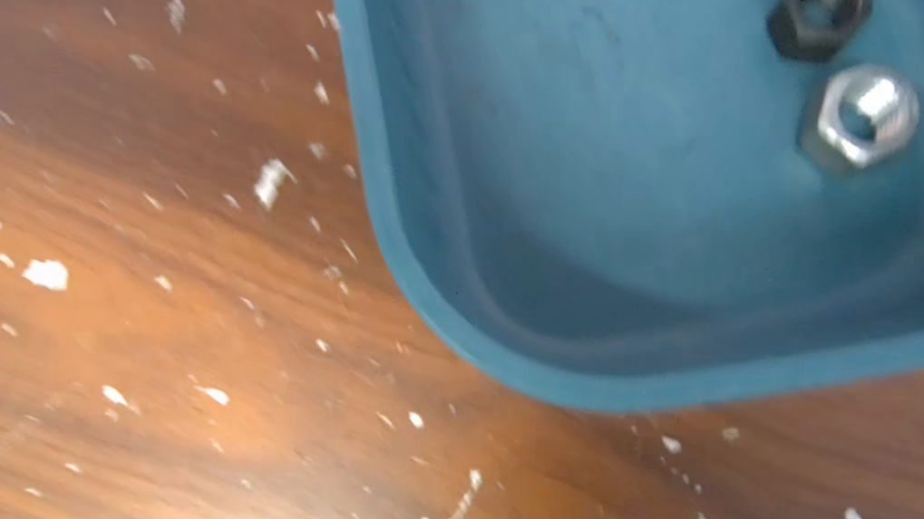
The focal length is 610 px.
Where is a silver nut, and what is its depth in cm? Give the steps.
Position in the image: (861, 121)
Opposite edges: (812, 101), (912, 141)
Span in the image = sqrt((912 - 812)**2 + (141 - 101)**2) = 108 px
True span ~ 2.8 cm
Depth = focal length * true span / span in the image = 610 * 2.8 / 108 = 15.8 cm
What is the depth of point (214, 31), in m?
0.22
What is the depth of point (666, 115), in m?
0.19
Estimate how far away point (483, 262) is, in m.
0.19
